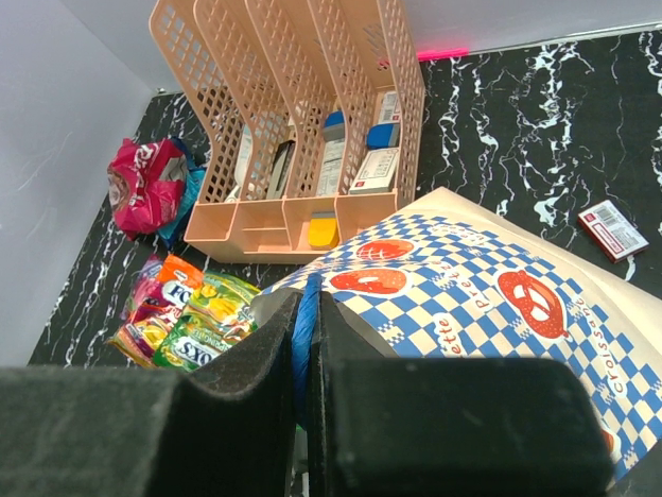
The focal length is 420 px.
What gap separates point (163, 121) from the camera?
940mm

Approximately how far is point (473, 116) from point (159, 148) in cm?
49.2

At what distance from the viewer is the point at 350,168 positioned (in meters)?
0.596

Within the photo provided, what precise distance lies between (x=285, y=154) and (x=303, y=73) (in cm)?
13.0

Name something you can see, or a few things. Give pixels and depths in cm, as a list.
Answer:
- small red box (613, 229): 47.7 cm

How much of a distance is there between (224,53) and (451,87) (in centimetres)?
35.4

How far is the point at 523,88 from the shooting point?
0.617m

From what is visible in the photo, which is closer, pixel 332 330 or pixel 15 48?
pixel 332 330

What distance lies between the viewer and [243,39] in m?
0.633

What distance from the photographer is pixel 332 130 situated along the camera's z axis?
27.07 inches

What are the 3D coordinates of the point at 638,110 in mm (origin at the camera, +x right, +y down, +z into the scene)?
(398, -178, 537)

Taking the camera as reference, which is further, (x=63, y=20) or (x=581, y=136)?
(x=63, y=20)

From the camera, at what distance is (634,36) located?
0.582m

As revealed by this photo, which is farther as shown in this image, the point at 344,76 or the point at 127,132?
the point at 127,132

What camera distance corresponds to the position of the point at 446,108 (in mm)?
656

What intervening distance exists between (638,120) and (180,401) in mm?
665

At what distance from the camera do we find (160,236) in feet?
2.432

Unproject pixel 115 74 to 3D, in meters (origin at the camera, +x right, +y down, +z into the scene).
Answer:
(-0.489, -0.393, 0.936)
